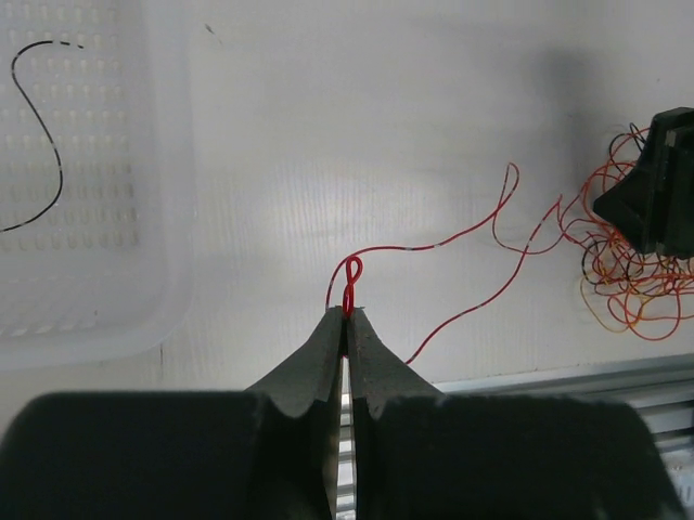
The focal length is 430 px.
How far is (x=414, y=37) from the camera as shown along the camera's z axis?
0.316m

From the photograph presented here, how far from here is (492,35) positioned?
0.328 m

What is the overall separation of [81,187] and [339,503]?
273mm

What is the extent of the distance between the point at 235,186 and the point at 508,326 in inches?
9.95

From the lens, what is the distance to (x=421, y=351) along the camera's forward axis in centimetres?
35.0

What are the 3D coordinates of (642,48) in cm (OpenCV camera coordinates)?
(27.2, -19.4, 35.6)

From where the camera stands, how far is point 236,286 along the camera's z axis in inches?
12.37

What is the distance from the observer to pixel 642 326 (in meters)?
0.387

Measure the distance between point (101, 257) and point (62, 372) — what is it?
8.9cm

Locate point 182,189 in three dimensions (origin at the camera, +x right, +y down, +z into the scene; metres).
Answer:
(-0.105, -0.057, 0.296)

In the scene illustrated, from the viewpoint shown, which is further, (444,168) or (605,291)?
(605,291)

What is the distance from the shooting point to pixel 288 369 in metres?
0.089

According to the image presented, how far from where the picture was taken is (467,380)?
1.188 ft

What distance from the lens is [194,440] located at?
31 mm

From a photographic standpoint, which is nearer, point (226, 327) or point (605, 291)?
point (226, 327)

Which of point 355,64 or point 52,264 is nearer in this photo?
point 52,264

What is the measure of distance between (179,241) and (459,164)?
0.726ft
